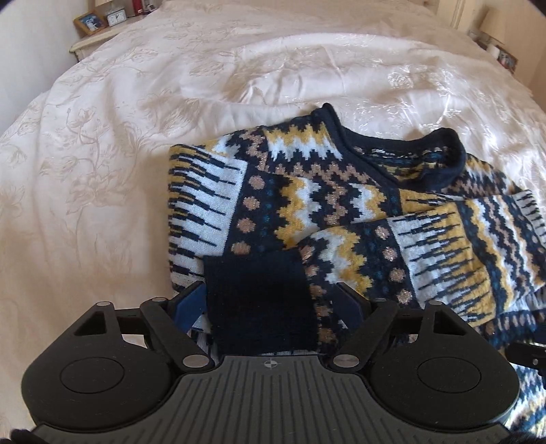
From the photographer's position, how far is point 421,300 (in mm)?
158

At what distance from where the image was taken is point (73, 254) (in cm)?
16.8

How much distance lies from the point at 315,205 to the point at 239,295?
0.091 metres

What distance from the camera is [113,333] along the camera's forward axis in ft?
0.221

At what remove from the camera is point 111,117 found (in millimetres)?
264

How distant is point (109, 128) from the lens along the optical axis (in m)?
0.256

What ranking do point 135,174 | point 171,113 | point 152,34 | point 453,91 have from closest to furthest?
1. point 135,174
2. point 171,113
3. point 453,91
4. point 152,34

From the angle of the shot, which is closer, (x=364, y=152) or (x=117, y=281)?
(x=117, y=281)

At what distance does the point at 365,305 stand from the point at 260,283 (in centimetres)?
7.7

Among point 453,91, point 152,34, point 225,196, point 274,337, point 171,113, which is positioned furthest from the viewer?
point 152,34

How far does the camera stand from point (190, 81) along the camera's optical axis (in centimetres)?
31.1

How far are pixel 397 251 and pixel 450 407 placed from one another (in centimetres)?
15.7

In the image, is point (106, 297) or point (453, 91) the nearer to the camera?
point (106, 297)

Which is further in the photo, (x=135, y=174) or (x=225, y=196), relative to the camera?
(x=135, y=174)

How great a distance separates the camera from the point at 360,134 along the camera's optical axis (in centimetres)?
25.8

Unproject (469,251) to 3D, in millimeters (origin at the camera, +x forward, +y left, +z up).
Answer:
(180, -183, -23)

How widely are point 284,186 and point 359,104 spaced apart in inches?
6.59

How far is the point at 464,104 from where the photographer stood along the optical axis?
316 mm

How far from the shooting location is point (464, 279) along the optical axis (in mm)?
165

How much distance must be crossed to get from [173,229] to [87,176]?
15.2 centimetres

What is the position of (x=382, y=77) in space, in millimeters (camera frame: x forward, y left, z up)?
(340, -186, 250)

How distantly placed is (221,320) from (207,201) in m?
0.084

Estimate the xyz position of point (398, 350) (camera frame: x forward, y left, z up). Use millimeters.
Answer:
(60, -37, -35)
